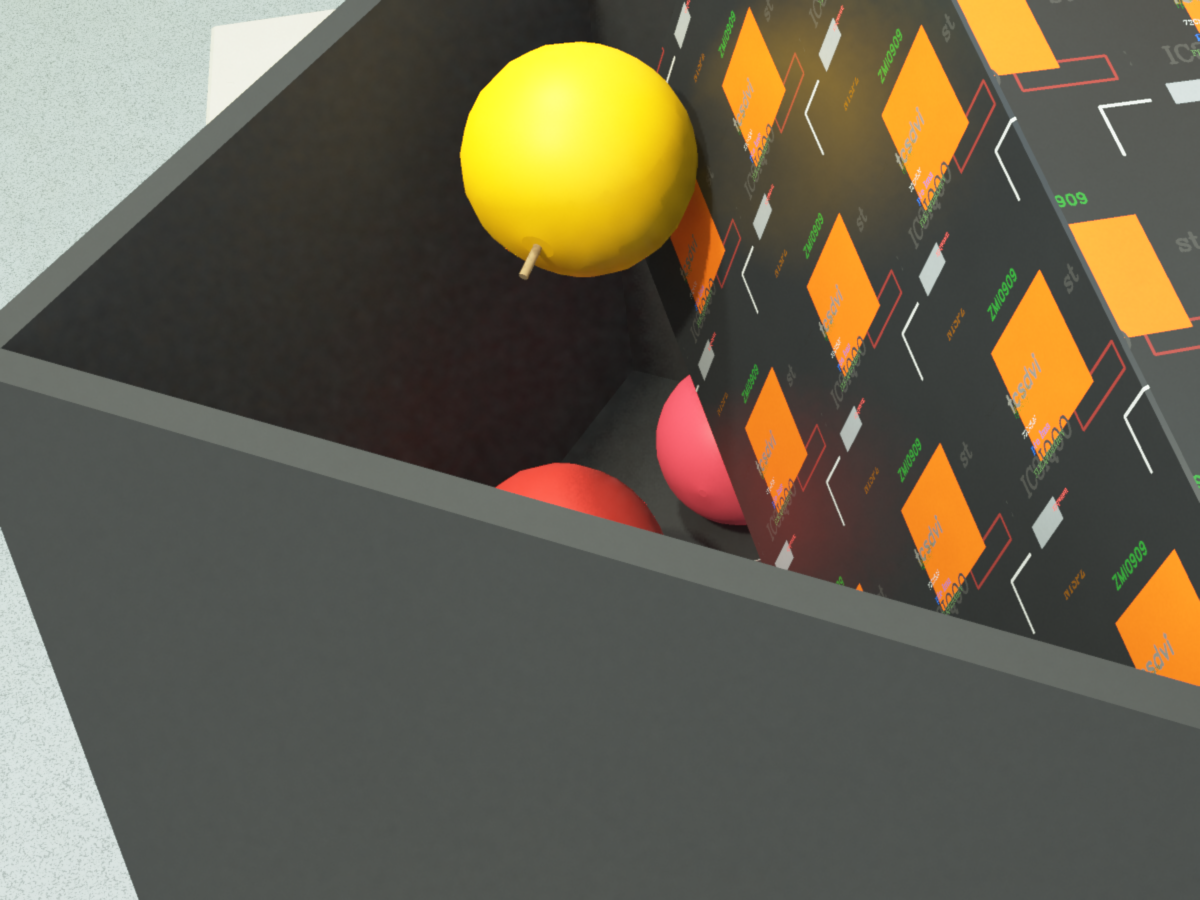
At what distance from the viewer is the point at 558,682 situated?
50.1cm

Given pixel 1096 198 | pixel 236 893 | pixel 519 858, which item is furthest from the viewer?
pixel 236 893

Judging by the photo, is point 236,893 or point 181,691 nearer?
point 181,691

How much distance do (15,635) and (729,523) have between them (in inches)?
53.44

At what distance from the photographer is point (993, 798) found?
0.46m

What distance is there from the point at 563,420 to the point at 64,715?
1.21 metres

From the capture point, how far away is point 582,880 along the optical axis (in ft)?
1.79

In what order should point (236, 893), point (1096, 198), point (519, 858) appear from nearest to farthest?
point (1096, 198) < point (519, 858) < point (236, 893)

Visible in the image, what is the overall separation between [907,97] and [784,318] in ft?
0.33

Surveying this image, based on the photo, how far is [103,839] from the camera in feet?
5.96

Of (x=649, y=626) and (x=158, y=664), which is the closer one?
(x=649, y=626)

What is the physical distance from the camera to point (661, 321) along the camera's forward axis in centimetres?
83.8

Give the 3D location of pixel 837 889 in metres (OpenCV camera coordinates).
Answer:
(0.052, 0.095, 0.499)

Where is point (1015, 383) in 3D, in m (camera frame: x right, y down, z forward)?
(0.089, -0.014, 0.493)

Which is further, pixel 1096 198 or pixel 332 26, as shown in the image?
pixel 332 26

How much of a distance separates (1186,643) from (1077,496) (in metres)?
0.04

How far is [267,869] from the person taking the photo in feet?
2.03

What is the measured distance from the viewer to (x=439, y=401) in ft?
2.42

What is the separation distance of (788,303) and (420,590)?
0.15m

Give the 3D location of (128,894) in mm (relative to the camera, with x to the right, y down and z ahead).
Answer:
(-363, 342, 1772)

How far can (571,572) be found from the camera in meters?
0.47

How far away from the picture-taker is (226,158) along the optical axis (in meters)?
0.60

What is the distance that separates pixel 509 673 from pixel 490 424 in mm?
270
